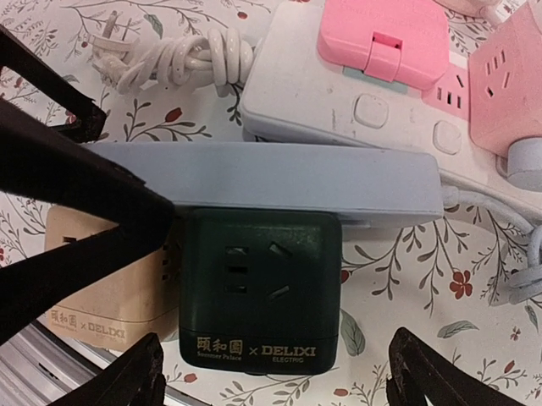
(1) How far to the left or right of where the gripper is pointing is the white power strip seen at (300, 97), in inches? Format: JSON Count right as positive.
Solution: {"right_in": 0.5}
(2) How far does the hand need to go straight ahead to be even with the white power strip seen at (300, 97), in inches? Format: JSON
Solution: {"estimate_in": 2.9}
